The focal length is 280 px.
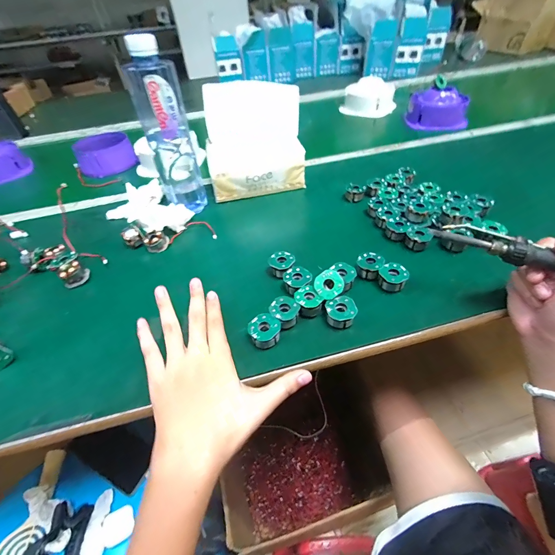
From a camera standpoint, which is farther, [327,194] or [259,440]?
[259,440]

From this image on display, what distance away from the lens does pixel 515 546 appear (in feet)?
1.11

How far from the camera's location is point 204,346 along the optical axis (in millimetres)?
264

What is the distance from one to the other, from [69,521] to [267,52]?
4.300ft

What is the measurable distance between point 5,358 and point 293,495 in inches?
29.81

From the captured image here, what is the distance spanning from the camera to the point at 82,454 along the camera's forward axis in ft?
1.65

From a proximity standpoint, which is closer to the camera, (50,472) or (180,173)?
(180,173)

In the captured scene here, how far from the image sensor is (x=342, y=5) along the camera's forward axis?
0.98m

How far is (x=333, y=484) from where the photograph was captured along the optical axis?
76.9cm

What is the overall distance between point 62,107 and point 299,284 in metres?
1.20

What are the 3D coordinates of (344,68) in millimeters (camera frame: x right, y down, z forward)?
(255, -804, 1090)

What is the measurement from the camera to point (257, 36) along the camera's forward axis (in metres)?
0.94

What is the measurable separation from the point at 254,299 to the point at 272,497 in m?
0.61

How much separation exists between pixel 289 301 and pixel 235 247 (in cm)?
28.0

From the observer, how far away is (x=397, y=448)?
1.547 ft

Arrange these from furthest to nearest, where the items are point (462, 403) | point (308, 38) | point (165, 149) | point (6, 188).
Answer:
point (308, 38), point (462, 403), point (6, 188), point (165, 149)

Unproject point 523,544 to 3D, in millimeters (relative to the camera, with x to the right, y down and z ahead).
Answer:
(292, 316, 336)

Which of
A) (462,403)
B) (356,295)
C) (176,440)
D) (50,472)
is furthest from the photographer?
(462,403)

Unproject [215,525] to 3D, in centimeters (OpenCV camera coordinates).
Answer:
(-13.6, 53.9, 61.8)

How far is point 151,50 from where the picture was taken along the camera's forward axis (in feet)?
1.15

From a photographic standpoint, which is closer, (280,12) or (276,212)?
(276,212)

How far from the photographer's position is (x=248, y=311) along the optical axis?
557mm

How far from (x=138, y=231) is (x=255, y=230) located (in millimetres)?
217
